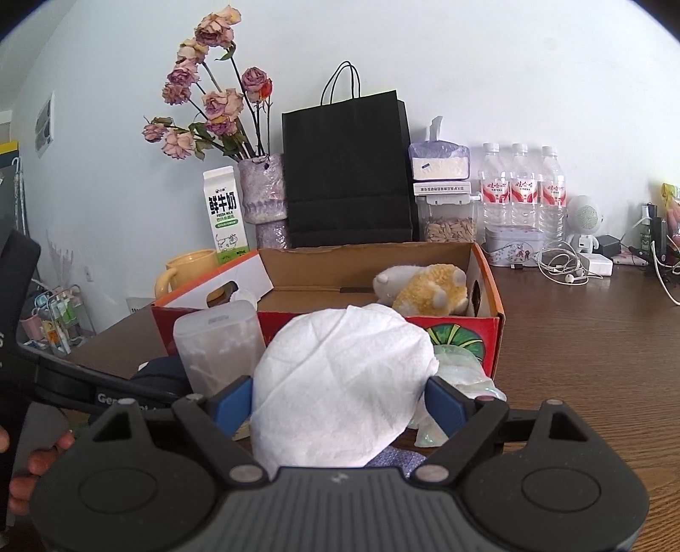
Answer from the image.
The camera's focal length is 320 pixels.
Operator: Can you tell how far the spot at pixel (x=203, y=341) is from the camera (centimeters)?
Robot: roughly 20.0cm
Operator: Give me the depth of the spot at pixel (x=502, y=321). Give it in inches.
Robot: roughly 7.4in
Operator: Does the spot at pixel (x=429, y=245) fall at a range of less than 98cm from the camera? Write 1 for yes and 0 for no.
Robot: 1
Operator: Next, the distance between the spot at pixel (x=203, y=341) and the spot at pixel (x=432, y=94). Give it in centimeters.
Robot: roughly 63.3cm
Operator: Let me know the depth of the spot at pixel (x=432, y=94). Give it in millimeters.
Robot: roughly 529mm
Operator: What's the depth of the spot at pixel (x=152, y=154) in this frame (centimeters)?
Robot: roughly 83.1cm
